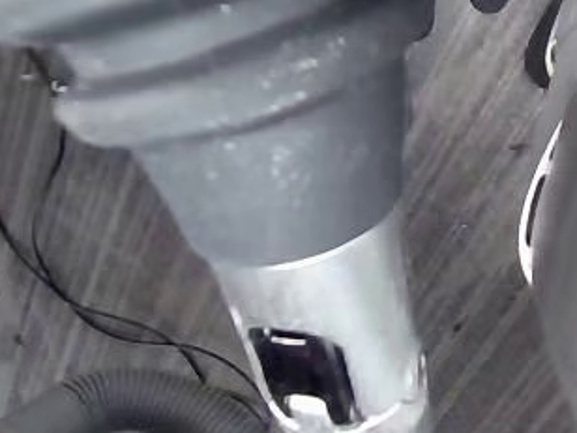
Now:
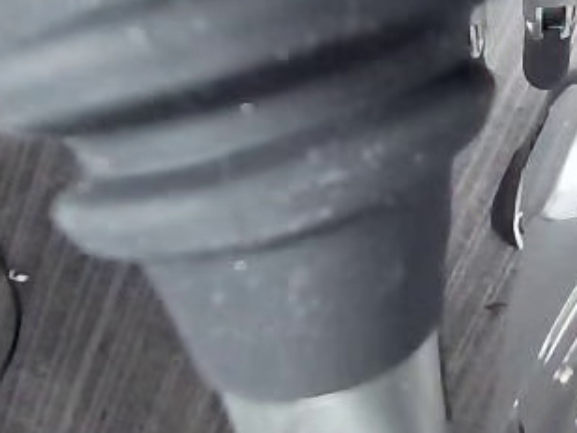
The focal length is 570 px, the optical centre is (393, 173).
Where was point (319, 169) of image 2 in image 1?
moved
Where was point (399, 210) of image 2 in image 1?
on the gripper
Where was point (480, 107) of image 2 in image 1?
on the gripper
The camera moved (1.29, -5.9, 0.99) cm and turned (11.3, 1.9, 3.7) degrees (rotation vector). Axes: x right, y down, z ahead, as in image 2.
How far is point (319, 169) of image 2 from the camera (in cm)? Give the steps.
In image 1: it moved, so can't triangulate
Depth ≈ 5.4 cm
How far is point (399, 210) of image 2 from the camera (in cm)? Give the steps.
In image 1: it moves with the camera, so can't triangulate
Depth ≈ 6.0 cm
